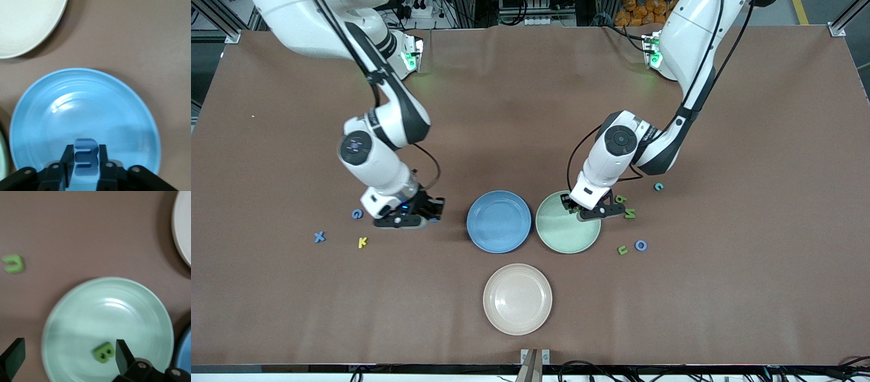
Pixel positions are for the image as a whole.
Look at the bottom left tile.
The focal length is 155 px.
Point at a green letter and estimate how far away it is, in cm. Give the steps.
Pixel: (104, 351)
Endpoints: (95, 358), (113, 347)
Apparent size = sqrt((113 - 95)**2 + (358 - 347)**2) = 21 px
Real size ~ 3.2 cm
Distance = focal length * real size / apparent size = 155 * 3.2 / 21 = 23.6 cm
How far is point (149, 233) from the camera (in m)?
0.25
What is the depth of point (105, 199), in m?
0.24
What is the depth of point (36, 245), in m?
0.23
